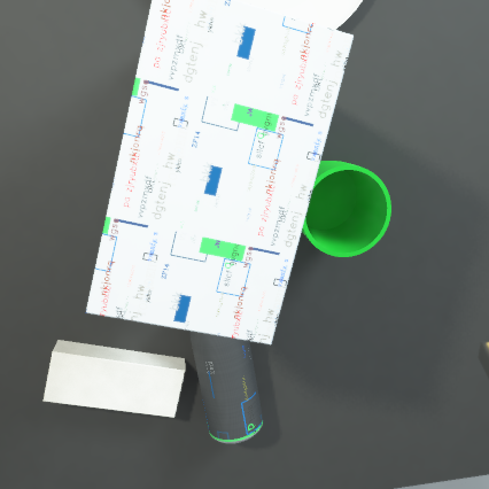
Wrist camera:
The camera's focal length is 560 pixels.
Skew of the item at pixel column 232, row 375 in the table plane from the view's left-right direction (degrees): 81
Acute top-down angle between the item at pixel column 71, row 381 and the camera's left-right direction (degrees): 13
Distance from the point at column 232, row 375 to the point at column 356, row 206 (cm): 19.6
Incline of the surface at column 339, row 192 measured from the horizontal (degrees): 0
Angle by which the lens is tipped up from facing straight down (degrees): 16
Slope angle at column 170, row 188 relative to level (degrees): 0
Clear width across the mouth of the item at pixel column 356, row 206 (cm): 7.1
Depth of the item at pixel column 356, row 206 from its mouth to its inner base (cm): 7.2
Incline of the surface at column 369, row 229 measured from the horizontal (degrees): 89
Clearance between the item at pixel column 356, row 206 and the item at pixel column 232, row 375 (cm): 7.3
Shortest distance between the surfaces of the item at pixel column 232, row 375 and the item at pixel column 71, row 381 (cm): 1.1
